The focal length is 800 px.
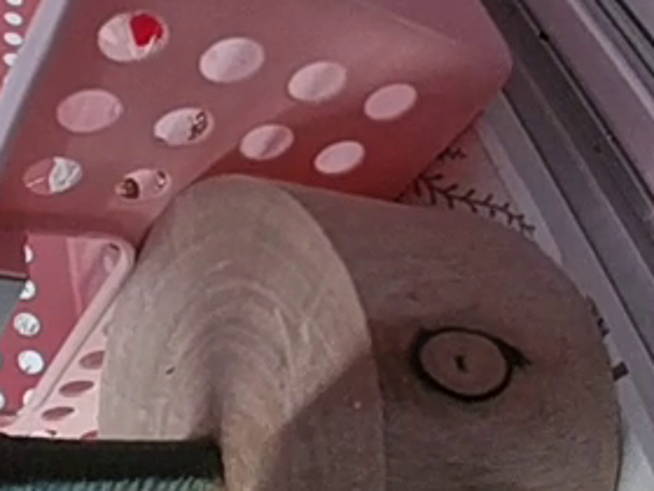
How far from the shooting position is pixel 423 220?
0.380 ft

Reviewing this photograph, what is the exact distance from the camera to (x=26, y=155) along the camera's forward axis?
0.100 meters

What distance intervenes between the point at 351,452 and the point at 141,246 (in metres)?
0.059

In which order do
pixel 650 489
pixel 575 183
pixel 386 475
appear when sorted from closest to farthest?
pixel 386 475 < pixel 650 489 < pixel 575 183

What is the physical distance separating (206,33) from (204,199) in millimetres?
29

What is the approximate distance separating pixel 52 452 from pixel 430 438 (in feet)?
0.142

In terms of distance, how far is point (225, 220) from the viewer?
0.374ft

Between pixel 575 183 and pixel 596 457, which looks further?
pixel 575 183

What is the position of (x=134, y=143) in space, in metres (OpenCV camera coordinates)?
(-0.027, -0.014, 0.110)

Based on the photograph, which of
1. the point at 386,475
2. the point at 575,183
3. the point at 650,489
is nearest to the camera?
the point at 386,475

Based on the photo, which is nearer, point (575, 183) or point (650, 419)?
point (650, 419)

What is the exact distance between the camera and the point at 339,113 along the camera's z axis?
0.122 metres

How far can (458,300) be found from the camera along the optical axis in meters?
0.102

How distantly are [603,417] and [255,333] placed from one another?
0.171ft

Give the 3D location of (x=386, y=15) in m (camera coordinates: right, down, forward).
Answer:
(0.008, -0.032, 0.107)

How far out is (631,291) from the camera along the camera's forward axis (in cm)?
12.5

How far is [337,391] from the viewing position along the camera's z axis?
0.306 feet

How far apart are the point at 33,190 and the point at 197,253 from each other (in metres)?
0.026

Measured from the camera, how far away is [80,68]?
0.095 metres

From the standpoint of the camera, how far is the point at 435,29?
0.116 metres

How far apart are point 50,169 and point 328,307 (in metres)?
0.043

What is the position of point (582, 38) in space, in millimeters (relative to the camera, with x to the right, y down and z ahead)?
(51, -41, 150)

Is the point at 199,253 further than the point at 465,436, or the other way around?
the point at 199,253
